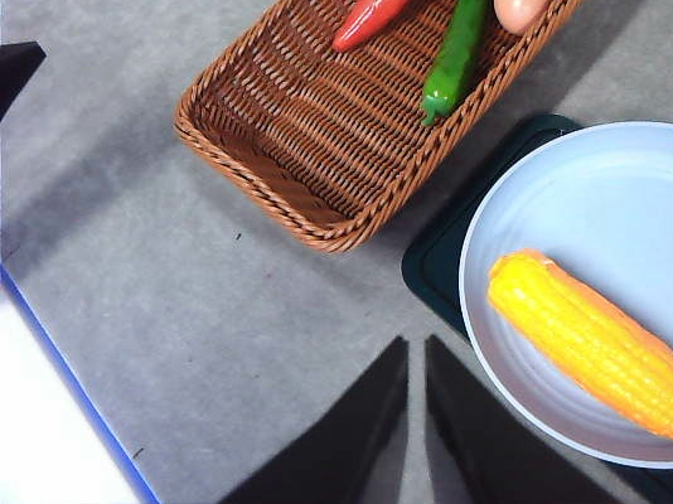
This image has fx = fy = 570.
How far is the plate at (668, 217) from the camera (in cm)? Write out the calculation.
Physical span ≈ 19.6 cm
Edges: (633, 122), (633, 465)
Span in the image = 465 - 122 = 343 px
Depth = focal length * physical span / span in the image = 570 * 19.6 / 343 = 32.6 cm
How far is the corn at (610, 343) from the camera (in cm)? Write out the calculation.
Physical span ≈ 4.4 cm
Edges: (580, 384), (630, 318)
Span in the image = sqrt((630 - 580)^2 + (384 - 318)^2) = 83 px
Depth = focal length * physical span / span in the image = 570 * 4.4 / 83 = 30.2 cm
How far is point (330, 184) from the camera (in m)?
0.41
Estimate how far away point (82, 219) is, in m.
0.47
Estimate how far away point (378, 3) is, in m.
0.43
